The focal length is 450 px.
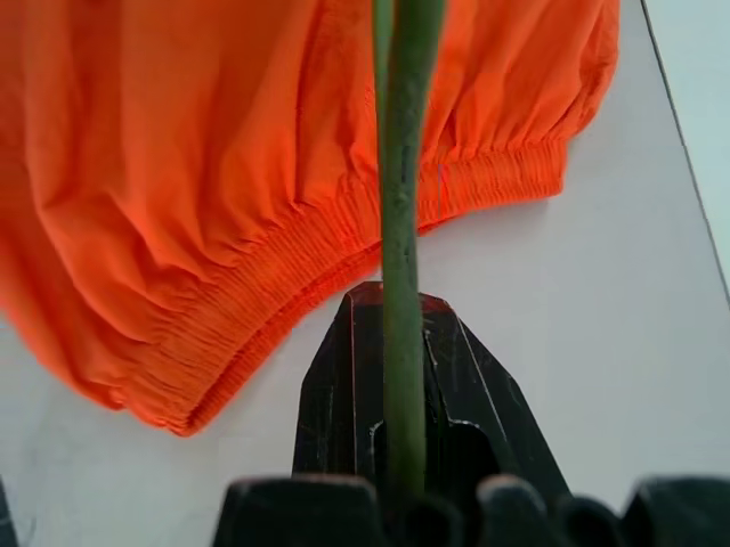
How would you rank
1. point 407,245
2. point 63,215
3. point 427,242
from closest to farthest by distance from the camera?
point 407,245
point 63,215
point 427,242

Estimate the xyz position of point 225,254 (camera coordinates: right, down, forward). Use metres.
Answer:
(-0.052, -0.007, 0.174)

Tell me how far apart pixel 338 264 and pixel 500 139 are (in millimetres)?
103

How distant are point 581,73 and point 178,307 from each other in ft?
0.731

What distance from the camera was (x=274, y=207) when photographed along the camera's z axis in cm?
18.1

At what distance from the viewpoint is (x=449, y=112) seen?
0.209 m

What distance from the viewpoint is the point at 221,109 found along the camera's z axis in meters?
0.179

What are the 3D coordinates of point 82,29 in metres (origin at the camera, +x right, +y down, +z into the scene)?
(-0.104, -0.092, 0.169)

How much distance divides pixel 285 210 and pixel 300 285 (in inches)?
1.24

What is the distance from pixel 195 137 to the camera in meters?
0.173

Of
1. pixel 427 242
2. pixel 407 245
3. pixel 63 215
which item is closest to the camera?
pixel 407 245

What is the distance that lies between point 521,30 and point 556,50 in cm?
2.0

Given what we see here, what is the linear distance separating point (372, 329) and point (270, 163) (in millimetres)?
123

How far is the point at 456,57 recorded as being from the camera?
0.670 feet

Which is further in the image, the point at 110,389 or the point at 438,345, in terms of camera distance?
the point at 110,389

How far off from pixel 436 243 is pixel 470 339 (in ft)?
0.552

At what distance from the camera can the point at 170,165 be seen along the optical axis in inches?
6.60

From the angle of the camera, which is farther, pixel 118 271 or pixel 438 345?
pixel 118 271

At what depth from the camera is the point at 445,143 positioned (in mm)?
213

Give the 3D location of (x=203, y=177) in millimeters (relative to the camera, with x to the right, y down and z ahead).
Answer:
(-60, -37, 174)

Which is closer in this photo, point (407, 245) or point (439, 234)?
point (407, 245)

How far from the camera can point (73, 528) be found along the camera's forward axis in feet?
0.584

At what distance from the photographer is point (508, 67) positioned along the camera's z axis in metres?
0.214
